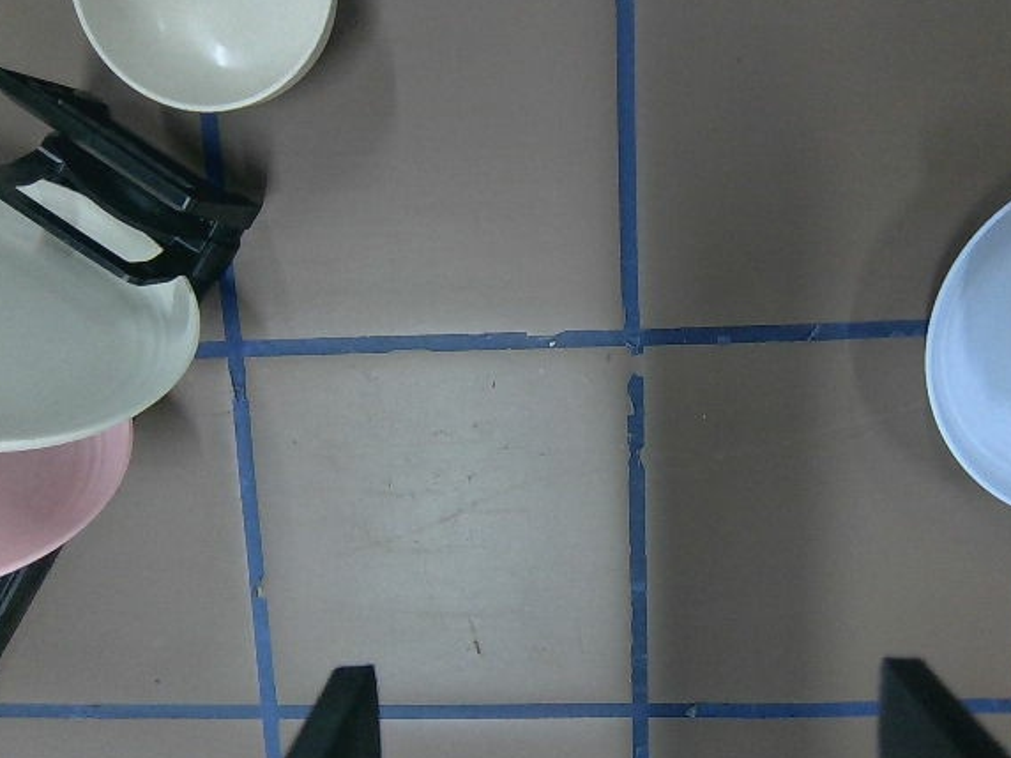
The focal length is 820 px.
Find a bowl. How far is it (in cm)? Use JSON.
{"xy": [205, 36], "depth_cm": 46.1}
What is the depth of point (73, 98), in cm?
45.2
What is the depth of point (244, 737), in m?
0.540
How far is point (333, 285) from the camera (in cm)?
48.7
